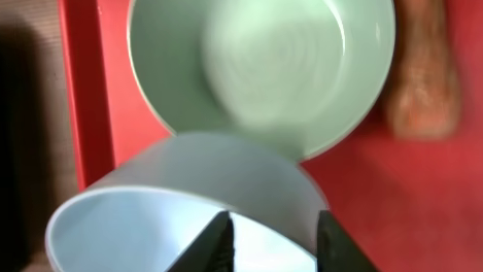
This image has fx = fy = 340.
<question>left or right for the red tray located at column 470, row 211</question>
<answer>right</answer>
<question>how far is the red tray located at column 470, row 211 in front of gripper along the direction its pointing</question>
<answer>7.3 centimeters</answer>
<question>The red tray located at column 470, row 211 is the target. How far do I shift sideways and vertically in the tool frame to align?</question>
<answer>right by 11.0 centimeters and down by 6.2 centimeters</answer>
